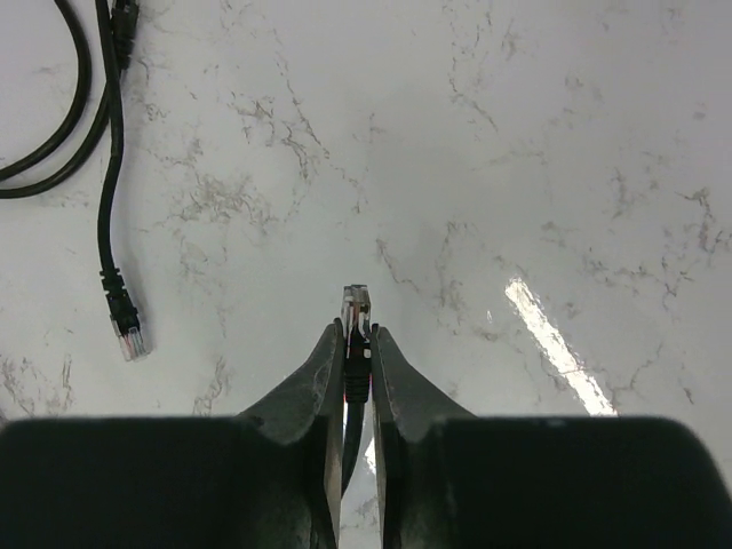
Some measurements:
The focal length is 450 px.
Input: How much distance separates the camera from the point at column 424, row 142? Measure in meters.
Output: 0.191
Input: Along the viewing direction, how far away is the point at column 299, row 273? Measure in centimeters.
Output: 20.6
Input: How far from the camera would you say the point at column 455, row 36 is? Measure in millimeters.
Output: 186
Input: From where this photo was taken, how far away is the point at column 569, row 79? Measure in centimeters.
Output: 17.8
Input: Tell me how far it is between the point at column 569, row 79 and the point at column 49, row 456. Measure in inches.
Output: 7.9
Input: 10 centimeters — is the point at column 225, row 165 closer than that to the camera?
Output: no
